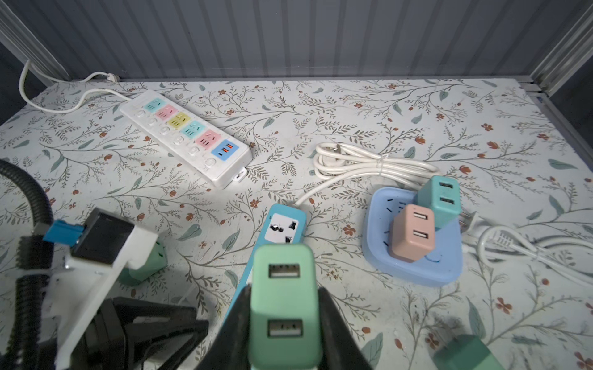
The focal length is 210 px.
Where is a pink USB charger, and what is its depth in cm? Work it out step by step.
Position in the image: (412, 228)
Endpoints: (408, 262), (419, 205)
Size in the image = √((419 - 408)² + (262 - 205)²) = 58 px
Real size ≈ 5.5 cm
Depth = focal length · real size / size in the image = 210 · 5.5 / 58 = 19.9 cm
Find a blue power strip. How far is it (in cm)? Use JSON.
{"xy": [279, 208], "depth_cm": 26.7}
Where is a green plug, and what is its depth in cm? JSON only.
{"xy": [466, 353], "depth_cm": 17.9}
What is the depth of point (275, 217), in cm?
26.1
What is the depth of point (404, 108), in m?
0.40
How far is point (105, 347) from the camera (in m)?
0.14
